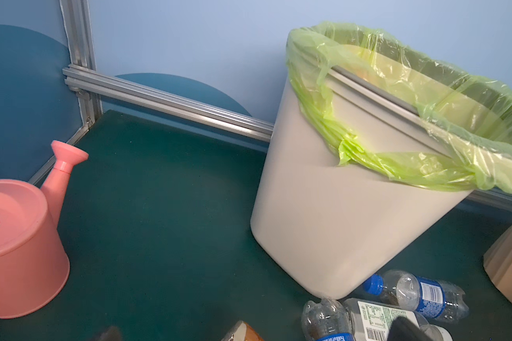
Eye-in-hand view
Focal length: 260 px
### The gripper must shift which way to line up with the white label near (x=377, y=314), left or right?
right

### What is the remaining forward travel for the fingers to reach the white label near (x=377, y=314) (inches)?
7.6 in forward.

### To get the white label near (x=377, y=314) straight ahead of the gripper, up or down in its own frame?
Down.

